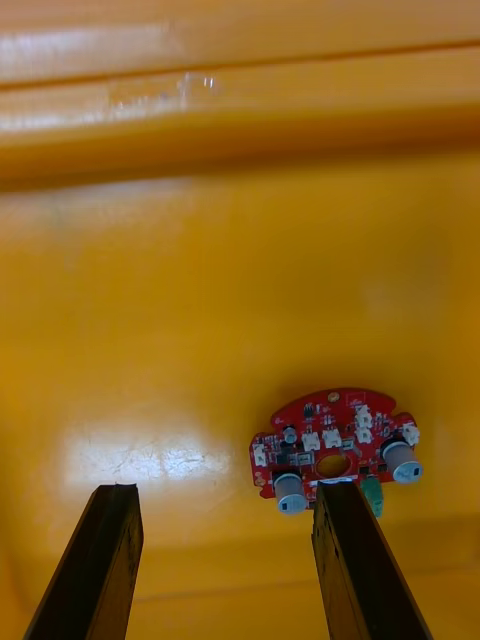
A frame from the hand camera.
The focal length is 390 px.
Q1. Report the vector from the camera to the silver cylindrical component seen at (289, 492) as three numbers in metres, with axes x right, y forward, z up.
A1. (0.032, 0.209, -0.097)

